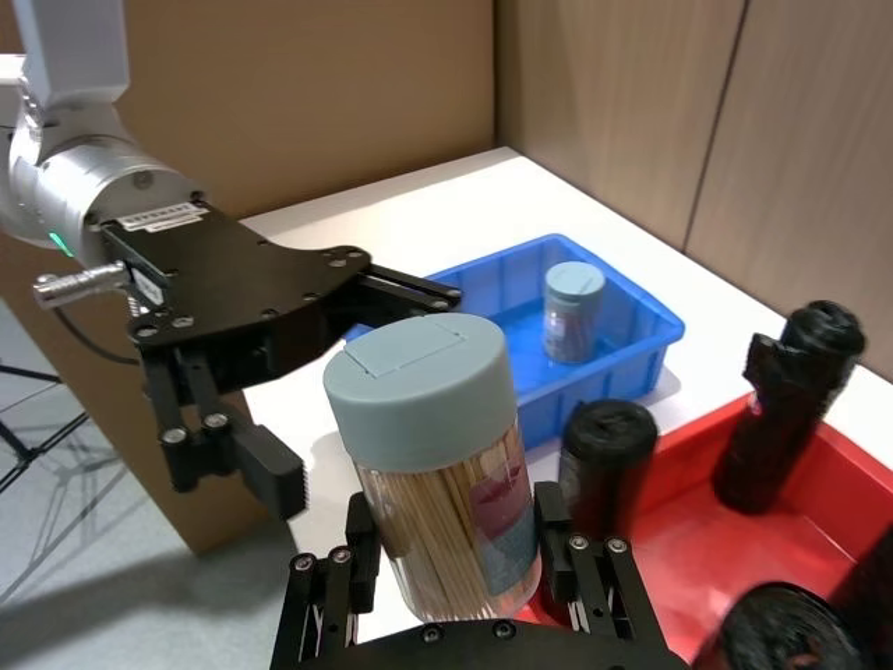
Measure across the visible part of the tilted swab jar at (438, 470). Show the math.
True span ≈ 4.1 cm
Opposite edges: (362, 484), (524, 456)
Span in pixels = √((524 − 362)² + (484 − 456)²) = 164 px
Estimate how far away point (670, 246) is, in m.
0.649
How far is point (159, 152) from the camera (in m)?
0.661
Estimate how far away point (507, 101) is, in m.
0.835
